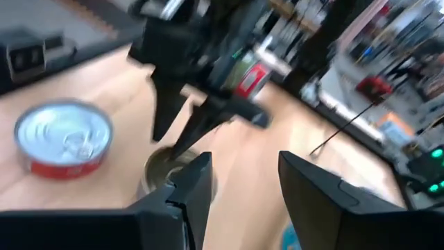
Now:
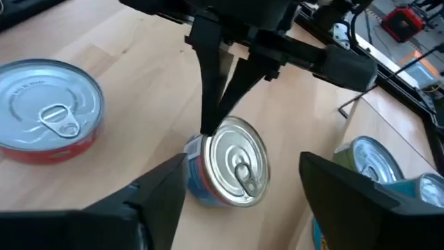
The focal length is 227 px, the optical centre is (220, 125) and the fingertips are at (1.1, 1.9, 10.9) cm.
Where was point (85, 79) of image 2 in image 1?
[101, 116]
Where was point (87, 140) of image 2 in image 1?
[96, 162]
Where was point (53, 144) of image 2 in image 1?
[71, 161]
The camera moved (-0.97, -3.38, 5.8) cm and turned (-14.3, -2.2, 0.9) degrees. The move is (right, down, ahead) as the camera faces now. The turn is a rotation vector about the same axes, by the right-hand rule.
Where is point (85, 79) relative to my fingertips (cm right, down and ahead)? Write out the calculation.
Match in image 1: (101, 116)
Lens distortion: small
With the camera's turn undone = (101, 116) rotated by (14.3, 2.2, -0.9) degrees = (107, 60)
Shift in x = 107 - 85 = 22 px
Pixels from centre = 107 - 220 = -113 px
Depth = (focal length · move right - pixels from centre · move ahead) / shift = (227 · (-0.97) - (-113) · 5.8) / 22 = (-220.19 - (-655.4)) / 22 = 435.21 / 22 = 19.8 cm
Right of the camera ≈ -11.9 cm
Down from the camera ≈ -4.1 cm
Offset = (right, down, depth) - fingertips = (-11.9, -4.1, 19.8) - (1.1, 1.9, 10.9) = (-13.0, -6.0, 8.9) cm
Between the fingers? no
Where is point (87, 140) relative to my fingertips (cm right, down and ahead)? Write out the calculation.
Match in image 1: (96, 162)
Lens distortion: small
With the camera's turn undone = (96, 162) rotated by (14.3, 2.2, -0.9) degrees = (108, 107)
Shift in y = 107 - 140 = -33 px
Pixels from centre = 107 - 125 = -18 px
Depth = (focal length · move down - pixels from centre · move ahead) / shift = (227 · (-3.38) - (-18) · 5.8) / (-33) = (-767.26 - (-104.4)) / (-33) = -662.86 / (-33) = 20.1 cm
Right of the camera = (x - centre x) · depth / focal length = (87 - 220) · 20.1 / 227 = -11.8 cm
Down from the camera = (y - centre y) · depth / focal length = (140 - 125) · 20.1 / 227 = 1.3 cm
Offset = (right, down, depth) - fingertips = (-11.8, 1.3, 20.1) - (1.1, 1.9, 10.9) = (-12.9, -0.6, 9.2) cm
Between the fingers? no
